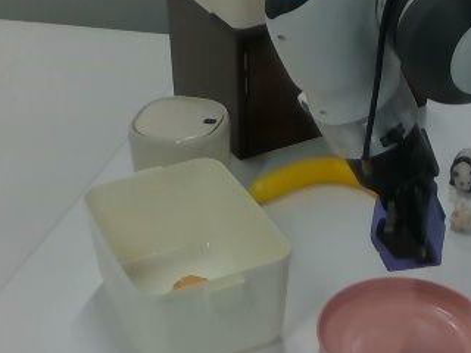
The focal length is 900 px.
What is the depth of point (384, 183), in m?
0.84
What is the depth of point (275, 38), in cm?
74.4
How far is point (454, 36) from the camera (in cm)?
65.3
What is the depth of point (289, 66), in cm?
76.1
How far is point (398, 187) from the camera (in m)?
0.84
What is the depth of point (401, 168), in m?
0.83
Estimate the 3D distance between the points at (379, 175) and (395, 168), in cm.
1.7
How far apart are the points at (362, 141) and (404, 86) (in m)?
0.06
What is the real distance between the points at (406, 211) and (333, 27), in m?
0.23
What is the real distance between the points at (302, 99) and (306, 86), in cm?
10.6
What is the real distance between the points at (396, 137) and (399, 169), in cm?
5.1
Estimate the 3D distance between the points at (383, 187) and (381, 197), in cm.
1.6
